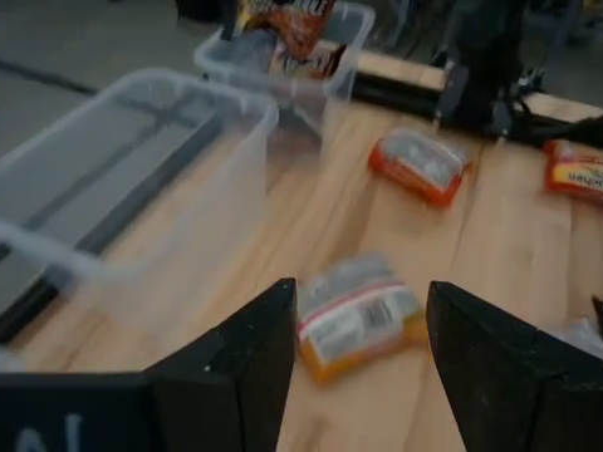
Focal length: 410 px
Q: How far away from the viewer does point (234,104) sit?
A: ~44.6 cm
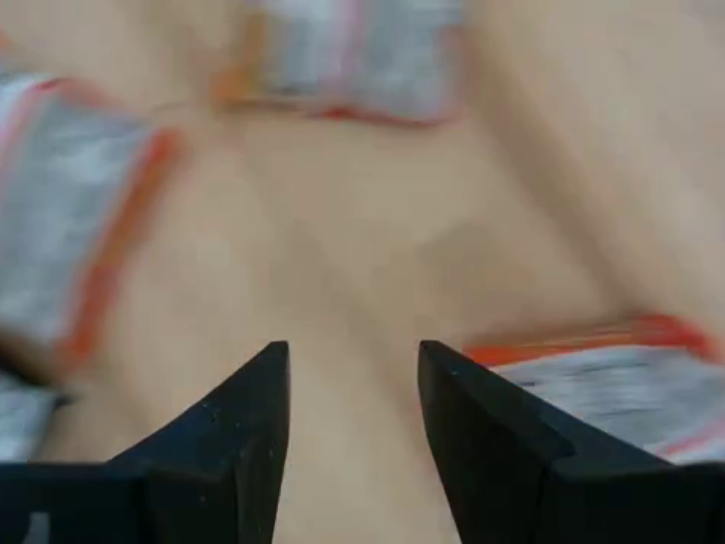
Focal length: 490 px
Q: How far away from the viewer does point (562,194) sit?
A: ~28.9 cm
